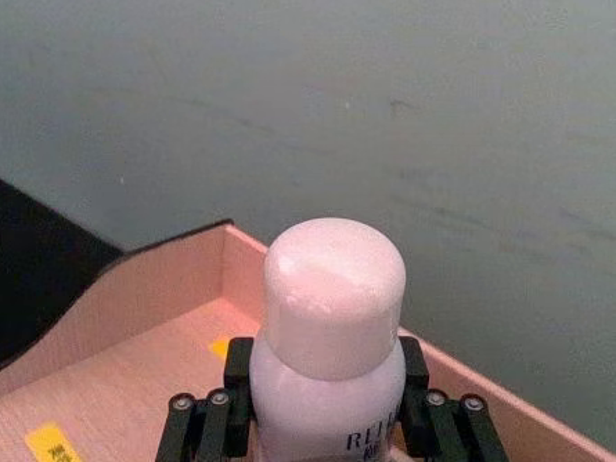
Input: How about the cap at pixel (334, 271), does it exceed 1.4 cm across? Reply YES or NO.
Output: YES.
